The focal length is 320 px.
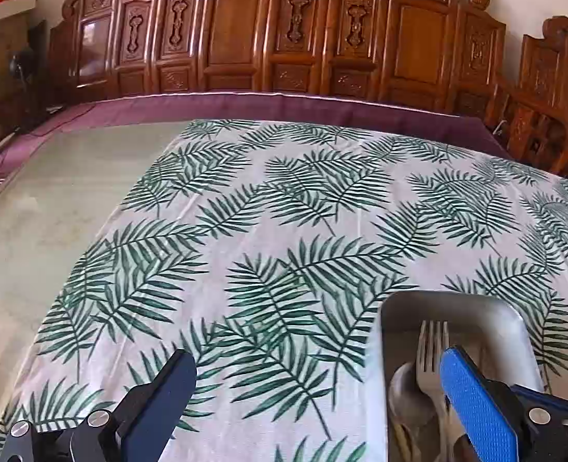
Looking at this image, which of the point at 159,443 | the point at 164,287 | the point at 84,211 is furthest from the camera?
the point at 84,211

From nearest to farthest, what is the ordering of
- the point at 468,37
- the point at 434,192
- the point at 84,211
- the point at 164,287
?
1. the point at 164,287
2. the point at 84,211
3. the point at 434,192
4. the point at 468,37

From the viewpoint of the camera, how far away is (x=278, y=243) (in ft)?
1.074

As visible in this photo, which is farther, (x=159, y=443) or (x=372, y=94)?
(x=372, y=94)

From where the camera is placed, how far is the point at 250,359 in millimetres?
228

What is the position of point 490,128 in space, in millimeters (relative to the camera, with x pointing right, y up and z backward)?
(762, 411, -982)

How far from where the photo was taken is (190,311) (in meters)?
0.261

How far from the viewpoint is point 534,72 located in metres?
0.893

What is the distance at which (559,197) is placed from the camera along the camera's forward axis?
17.64 inches

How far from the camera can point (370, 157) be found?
0.483 m

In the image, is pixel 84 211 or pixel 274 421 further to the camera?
pixel 84 211

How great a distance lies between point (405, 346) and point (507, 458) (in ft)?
0.612

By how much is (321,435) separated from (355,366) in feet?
0.202

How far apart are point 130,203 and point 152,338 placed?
8.36 inches

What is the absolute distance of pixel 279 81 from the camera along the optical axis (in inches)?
44.12

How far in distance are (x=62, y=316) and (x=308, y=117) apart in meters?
0.826

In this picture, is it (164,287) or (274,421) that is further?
(164,287)

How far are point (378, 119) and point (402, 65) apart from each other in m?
0.315

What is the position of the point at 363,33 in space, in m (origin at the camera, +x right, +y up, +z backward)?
(0.266, 0.739, -0.991)

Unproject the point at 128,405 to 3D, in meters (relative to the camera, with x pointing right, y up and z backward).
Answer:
(-0.047, -0.049, -0.075)

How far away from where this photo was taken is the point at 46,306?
256mm

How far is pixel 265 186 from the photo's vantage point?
407 mm

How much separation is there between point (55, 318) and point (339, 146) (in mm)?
463
